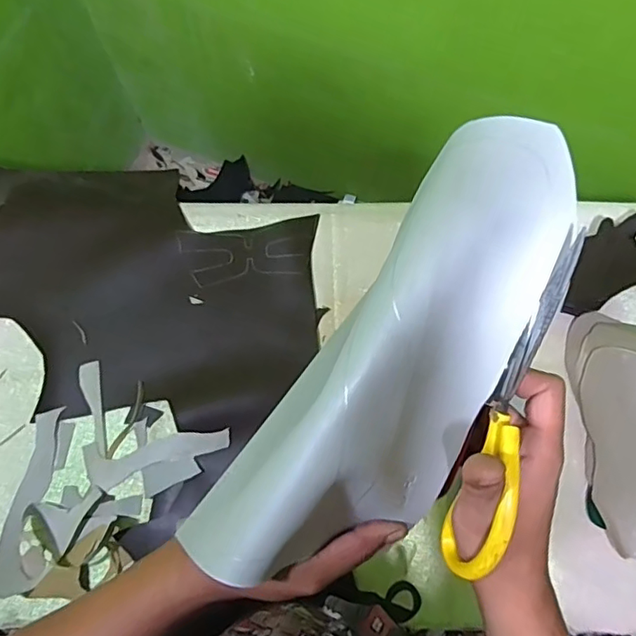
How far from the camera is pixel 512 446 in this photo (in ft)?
1.003

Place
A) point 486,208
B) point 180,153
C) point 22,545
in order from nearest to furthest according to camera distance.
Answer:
1. point 486,208
2. point 22,545
3. point 180,153

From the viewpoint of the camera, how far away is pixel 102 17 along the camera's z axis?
1226 mm

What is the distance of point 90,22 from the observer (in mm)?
1240

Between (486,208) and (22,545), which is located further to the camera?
(22,545)

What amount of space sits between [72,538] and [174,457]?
0.527 ft

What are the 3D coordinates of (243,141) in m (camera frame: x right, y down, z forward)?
(-0.202, -0.478, 1.504)

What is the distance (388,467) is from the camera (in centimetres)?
32.8

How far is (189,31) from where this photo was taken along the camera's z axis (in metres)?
1.189

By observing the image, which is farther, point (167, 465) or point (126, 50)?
point (126, 50)

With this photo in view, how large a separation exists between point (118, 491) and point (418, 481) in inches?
21.11

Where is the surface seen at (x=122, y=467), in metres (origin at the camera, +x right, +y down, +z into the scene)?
(-0.267, 0.205, 0.759)

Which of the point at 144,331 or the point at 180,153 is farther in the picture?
the point at 180,153

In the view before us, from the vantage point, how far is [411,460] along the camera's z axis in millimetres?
338

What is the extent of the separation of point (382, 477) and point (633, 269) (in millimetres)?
630

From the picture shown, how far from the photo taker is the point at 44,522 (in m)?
0.737

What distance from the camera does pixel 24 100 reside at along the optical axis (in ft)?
4.016

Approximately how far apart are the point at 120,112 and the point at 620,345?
131.1cm

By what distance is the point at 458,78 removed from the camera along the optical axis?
1.022 m

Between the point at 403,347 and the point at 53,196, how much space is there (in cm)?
78.1

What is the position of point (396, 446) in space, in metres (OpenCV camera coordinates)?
(0.046, 0.075, 0.326)

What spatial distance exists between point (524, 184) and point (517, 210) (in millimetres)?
14

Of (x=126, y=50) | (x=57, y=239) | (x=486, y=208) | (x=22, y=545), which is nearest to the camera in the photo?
(x=486, y=208)
